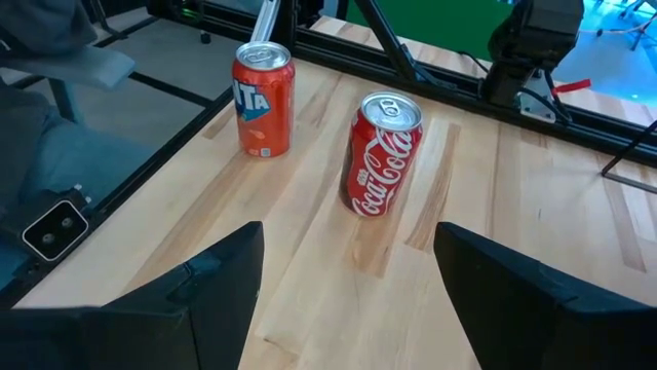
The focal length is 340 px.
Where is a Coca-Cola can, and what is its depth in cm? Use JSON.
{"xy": [382, 154], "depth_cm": 29.2}
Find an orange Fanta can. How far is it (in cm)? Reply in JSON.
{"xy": [261, 100], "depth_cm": 34.0}
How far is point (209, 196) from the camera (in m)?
0.364
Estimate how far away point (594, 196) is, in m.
0.423
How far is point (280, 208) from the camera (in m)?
0.364
